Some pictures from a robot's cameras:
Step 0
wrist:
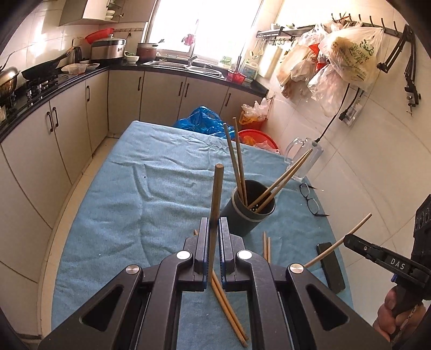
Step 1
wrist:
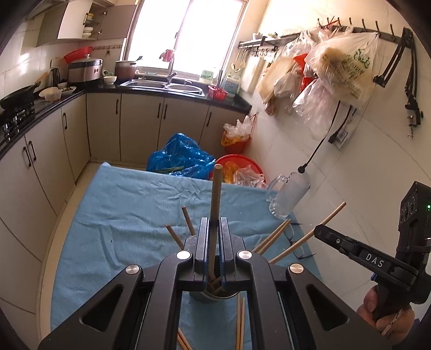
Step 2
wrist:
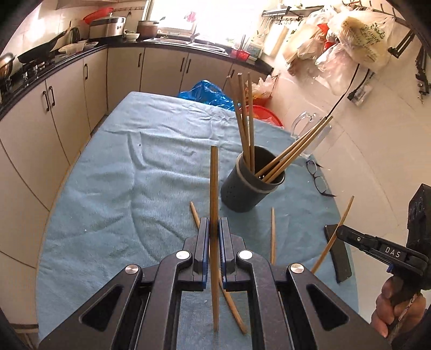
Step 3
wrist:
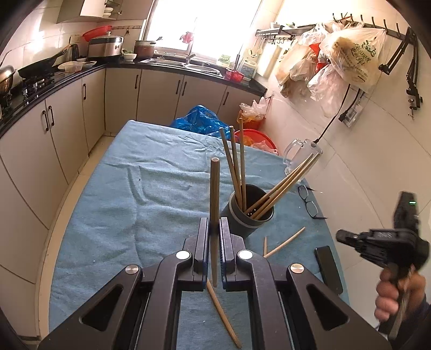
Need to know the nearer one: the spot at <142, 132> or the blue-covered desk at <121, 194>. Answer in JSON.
{"result": "blue-covered desk at <121, 194>"}

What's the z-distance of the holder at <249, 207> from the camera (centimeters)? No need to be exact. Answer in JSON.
{"result_cm": 30}

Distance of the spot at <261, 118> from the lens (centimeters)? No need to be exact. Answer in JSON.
{"result_cm": 121}

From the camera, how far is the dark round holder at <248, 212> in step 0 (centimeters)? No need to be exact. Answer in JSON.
{"result_cm": 27}

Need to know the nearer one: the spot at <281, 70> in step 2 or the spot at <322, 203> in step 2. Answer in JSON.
{"result": "spot at <322, 203> in step 2"}

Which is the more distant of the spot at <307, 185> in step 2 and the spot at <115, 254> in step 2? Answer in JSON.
{"result": "spot at <307, 185> in step 2"}

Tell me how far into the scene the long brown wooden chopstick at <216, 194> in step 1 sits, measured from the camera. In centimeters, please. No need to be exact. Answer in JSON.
{"result_cm": 11}

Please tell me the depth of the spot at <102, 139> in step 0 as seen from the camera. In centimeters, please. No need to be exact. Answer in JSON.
{"result_cm": 134}

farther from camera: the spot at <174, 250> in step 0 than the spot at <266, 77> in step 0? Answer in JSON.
{"result": false}

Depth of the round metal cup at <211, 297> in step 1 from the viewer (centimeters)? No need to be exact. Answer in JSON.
{"result_cm": 22}

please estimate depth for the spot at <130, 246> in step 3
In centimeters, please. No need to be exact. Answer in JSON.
{"result_cm": 25}

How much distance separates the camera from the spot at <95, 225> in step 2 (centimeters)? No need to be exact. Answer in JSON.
{"result_cm": 20}

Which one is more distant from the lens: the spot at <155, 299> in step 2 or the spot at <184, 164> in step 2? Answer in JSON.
{"result": "spot at <184, 164> in step 2"}

